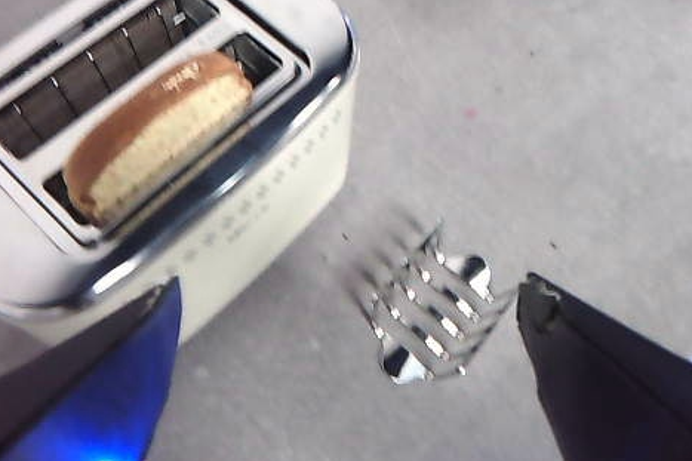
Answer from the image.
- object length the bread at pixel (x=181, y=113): 10cm.
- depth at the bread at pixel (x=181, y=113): 32cm.
